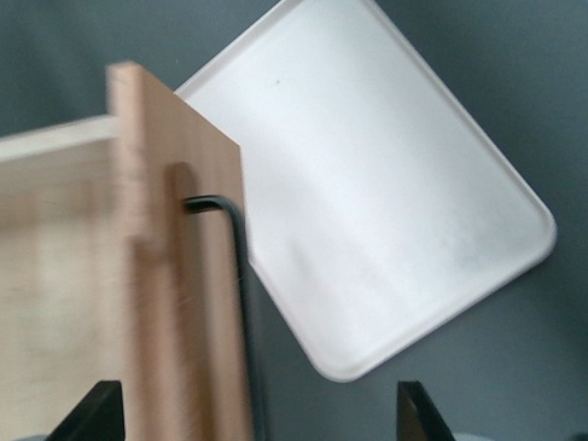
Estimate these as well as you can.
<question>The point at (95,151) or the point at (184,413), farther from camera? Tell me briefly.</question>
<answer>the point at (95,151)</answer>
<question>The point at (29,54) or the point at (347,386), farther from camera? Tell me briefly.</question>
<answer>the point at (29,54)</answer>
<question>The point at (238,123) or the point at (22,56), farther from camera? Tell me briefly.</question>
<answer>the point at (22,56)</answer>
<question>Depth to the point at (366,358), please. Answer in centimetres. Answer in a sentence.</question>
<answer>The point at (366,358) sits about 48.3 centimeters away.</answer>
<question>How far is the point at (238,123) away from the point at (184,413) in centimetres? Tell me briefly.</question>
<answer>About 41.7 centimeters, straight-line.</answer>
